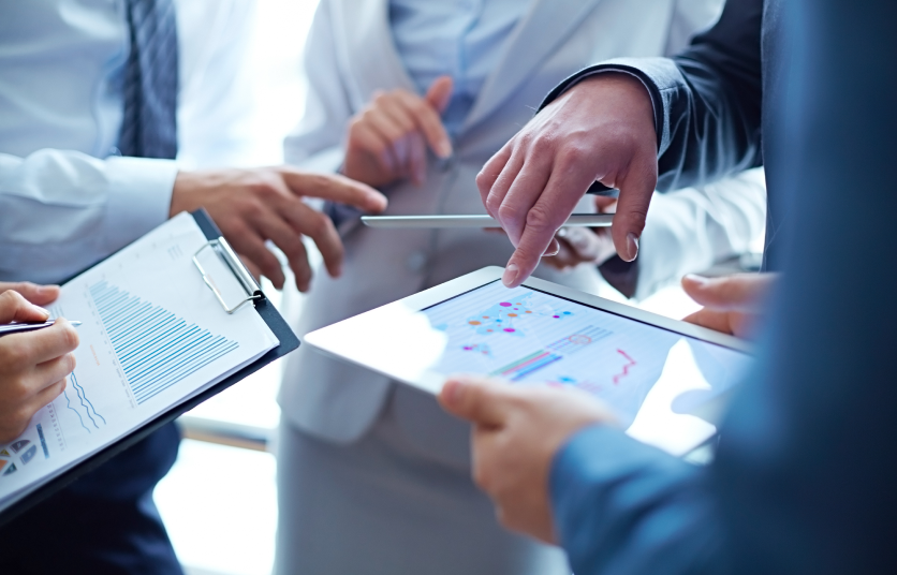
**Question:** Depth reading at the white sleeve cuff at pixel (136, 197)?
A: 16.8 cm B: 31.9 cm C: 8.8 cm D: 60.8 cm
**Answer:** D

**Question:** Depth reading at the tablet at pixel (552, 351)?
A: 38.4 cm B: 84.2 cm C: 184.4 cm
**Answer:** A

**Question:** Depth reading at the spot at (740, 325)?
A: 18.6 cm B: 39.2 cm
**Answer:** B

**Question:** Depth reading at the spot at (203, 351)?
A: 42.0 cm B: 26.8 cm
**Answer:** A

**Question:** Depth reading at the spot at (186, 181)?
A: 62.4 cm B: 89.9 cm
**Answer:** A

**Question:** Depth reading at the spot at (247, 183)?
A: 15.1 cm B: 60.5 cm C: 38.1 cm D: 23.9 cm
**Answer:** B

